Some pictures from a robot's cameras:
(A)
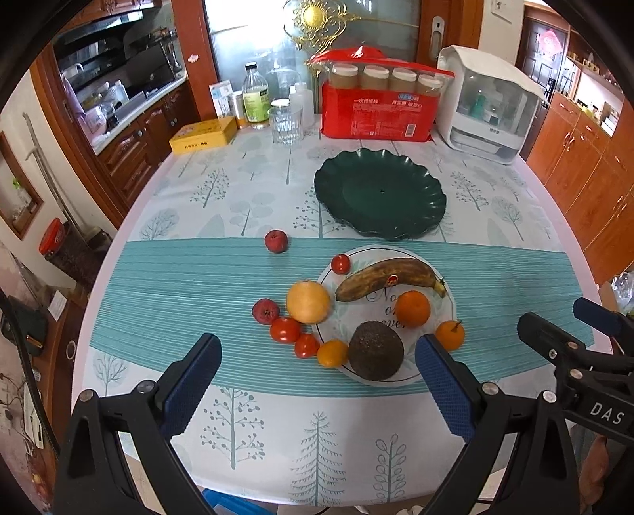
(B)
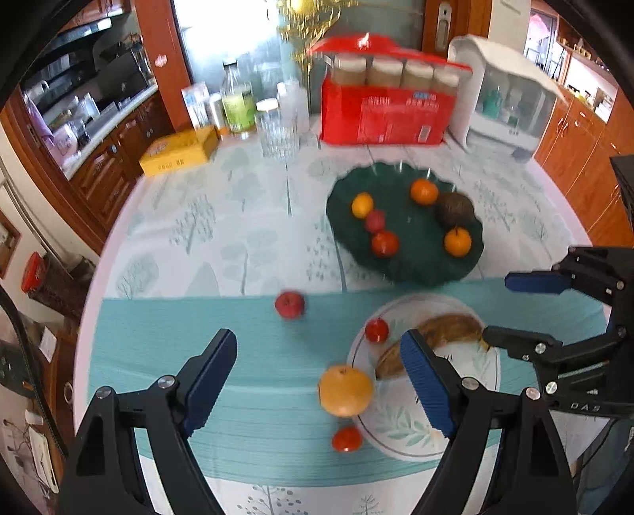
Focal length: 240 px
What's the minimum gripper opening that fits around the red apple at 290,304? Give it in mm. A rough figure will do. approximately 34 mm
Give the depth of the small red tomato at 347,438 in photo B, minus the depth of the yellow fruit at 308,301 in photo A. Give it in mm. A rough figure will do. -80 mm
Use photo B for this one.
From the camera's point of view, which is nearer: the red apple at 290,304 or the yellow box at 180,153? the red apple
